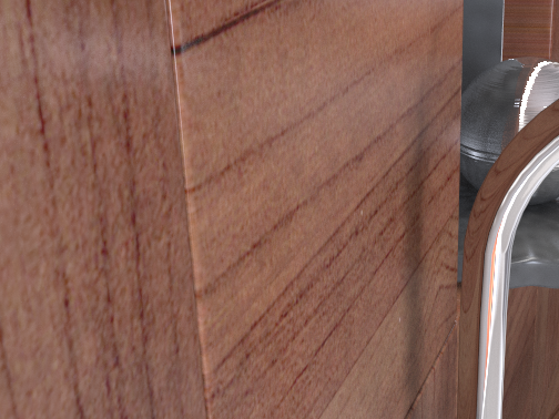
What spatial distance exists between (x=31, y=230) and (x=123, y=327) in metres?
0.05

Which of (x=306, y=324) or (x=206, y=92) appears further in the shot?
(x=306, y=324)

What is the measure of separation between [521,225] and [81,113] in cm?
51

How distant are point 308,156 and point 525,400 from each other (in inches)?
26.0

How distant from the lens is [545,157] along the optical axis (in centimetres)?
37

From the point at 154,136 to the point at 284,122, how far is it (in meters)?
0.08

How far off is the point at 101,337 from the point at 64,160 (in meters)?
0.05

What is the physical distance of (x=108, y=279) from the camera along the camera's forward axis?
230 mm

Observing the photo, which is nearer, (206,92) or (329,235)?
(206,92)

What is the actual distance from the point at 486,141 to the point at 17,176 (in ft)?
1.68

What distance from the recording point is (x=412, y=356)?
0.51 m

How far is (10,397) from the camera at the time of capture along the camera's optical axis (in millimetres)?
199

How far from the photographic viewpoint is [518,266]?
63 cm

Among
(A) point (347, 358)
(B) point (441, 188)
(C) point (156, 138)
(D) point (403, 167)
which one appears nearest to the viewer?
(C) point (156, 138)

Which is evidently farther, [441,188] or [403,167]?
[441,188]

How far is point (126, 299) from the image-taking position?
0.78 ft

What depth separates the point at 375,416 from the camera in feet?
1.51

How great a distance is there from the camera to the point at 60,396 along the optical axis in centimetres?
22

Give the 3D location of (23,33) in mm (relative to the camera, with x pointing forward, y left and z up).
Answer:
(191, 50, 35)

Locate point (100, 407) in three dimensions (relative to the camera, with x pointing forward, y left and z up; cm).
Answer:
(23, 4, -5)

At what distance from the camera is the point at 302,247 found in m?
0.35

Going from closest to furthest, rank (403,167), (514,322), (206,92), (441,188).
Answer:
(206,92) → (403,167) → (441,188) → (514,322)

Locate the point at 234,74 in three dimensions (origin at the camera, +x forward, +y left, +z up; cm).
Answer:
(28, 1, 4)
